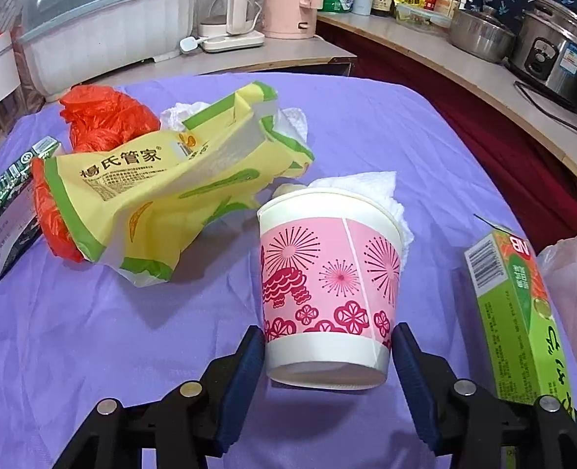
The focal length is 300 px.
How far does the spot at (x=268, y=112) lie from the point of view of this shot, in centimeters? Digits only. 17.5
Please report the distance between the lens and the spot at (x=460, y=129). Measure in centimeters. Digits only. 51.7
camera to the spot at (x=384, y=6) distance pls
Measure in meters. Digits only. 0.731
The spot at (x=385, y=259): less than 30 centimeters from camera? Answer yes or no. Yes.
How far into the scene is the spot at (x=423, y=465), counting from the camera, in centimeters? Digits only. 11.4
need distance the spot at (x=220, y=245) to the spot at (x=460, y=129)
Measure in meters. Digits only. 0.551
